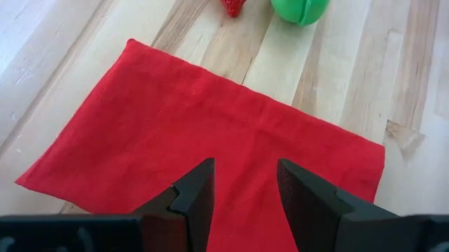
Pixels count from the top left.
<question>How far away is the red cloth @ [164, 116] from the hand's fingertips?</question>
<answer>9.6 centimeters.</answer>
